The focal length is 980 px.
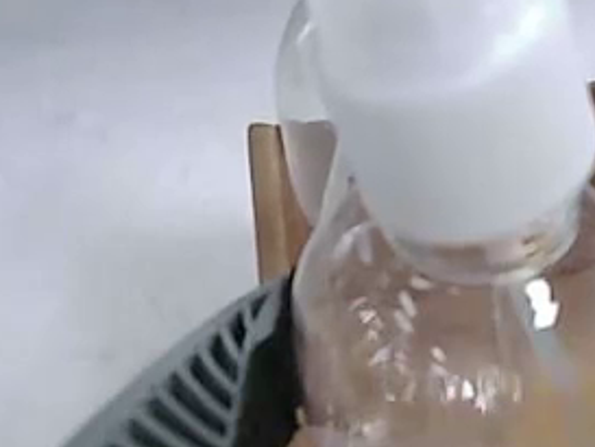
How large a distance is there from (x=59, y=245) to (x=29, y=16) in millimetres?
112

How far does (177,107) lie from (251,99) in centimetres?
2.2

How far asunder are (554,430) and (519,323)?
14 millimetres

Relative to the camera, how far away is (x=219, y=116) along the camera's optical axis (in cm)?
29.4

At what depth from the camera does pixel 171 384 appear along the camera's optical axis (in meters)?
0.111

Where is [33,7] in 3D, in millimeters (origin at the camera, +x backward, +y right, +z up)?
(-344, -89, 74)

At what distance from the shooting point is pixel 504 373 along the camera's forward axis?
105 millimetres

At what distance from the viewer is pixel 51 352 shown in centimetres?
23.7

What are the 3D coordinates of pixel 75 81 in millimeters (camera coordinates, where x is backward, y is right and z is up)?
(-313, -68, 44)

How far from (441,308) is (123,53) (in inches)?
9.34

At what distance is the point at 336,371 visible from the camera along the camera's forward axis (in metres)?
0.114

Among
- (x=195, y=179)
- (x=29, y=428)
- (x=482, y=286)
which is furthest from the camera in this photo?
(x=195, y=179)

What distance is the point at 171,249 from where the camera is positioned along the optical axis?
0.842 ft

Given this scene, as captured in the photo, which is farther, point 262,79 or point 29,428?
point 262,79

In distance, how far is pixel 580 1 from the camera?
0.317 m

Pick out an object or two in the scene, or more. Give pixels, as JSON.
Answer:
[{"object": "clear bottle", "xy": [445, 356]}]

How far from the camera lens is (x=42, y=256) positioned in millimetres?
260
